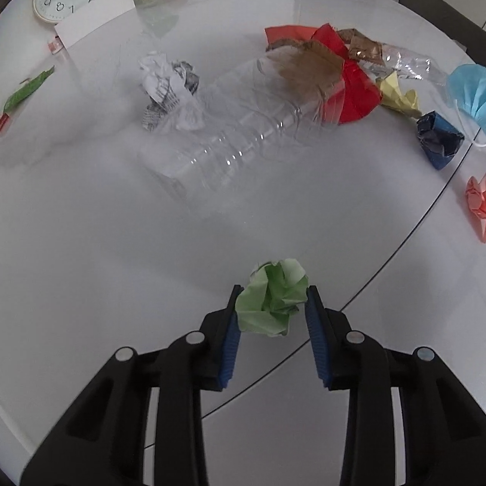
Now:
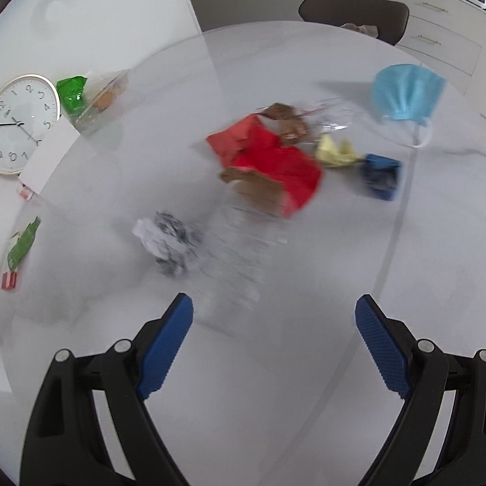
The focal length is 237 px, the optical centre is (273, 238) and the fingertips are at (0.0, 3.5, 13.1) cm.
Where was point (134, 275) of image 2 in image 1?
[114, 126]
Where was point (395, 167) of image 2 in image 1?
[457, 138]
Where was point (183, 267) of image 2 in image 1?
[173, 121]
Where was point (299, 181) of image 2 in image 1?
[351, 97]
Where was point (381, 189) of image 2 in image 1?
[434, 151]
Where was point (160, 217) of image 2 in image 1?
[177, 62]
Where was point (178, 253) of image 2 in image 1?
[176, 101]
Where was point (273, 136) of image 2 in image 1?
[342, 45]
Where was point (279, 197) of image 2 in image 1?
[331, 80]
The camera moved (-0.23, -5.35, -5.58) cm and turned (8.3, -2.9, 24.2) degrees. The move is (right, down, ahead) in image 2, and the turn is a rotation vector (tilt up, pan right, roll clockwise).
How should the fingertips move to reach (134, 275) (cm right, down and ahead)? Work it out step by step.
In image 1: (114, 126)
Lens distortion: too large to triangulate
Depth ≈ 23.4 cm
Right of the camera ≈ -15.8 cm
Down from the camera ≈ 4.2 cm
Offset = (right, down, depth) - fingertips = (-15.8, 4.2, 23.4) - (0.0, 3.5, 13.1) = (-15.8, 0.7, 10.3) cm
Between the fingers? no
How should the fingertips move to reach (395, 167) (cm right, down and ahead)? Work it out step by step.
In image 1: (457, 138)
Lens distortion: too large to triangulate
Depth ≈ 20.5 cm
Right of the camera ≈ 12.2 cm
Down from the camera ≈ -7.1 cm
Offset = (right, down, depth) - fingertips = (12.2, -7.1, 20.5) - (0.0, 3.5, 13.1) = (12.2, -10.6, 7.4) cm
Between the fingers? no
